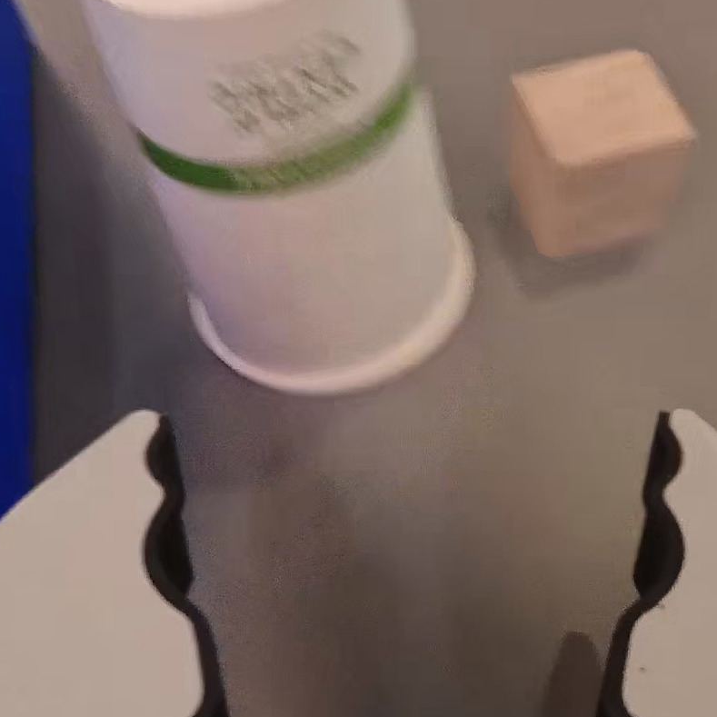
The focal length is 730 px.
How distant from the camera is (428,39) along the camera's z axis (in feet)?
1.014

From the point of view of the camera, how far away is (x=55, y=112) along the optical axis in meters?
0.321

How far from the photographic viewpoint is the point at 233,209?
17.7 centimetres

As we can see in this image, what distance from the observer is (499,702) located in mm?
165

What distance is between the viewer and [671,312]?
21.9cm
